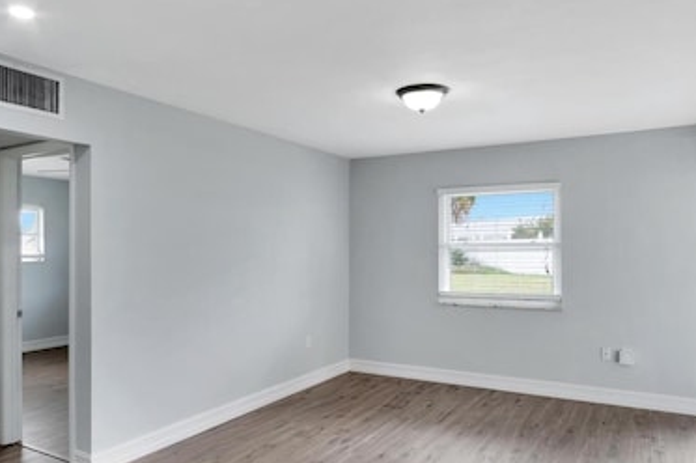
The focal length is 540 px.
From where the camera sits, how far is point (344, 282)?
6.42m

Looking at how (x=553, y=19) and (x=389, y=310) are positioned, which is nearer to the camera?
(x=553, y=19)

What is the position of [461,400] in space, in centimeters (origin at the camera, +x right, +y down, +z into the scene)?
(109, 163, 523)

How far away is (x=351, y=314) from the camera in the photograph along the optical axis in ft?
21.2

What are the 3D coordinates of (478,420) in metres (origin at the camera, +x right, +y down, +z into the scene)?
(1.11, 1.61, 4.62)

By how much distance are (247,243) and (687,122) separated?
3946 millimetres

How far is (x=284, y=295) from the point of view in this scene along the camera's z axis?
5367mm

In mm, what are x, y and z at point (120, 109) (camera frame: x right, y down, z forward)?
(-1575, -842, 3716)

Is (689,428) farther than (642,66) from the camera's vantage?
Yes

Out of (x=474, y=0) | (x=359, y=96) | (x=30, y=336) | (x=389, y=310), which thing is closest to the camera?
(x=474, y=0)

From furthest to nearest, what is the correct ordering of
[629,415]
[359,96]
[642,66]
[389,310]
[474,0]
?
[389,310] → [629,415] → [359,96] → [642,66] → [474,0]

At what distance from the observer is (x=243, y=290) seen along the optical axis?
4798 millimetres

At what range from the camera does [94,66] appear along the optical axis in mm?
3226

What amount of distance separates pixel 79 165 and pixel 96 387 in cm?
146

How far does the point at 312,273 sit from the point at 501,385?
2266 mm

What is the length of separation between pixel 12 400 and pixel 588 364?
196 inches

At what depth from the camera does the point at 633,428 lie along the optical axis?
4.43m

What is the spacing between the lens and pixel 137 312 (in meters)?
3.77

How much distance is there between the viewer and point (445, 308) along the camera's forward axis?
19.4 ft

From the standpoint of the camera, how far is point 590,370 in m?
5.17

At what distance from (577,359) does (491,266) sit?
1217 mm

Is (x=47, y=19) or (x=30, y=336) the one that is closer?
(x=47, y=19)

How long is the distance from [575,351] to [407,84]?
10.6 ft
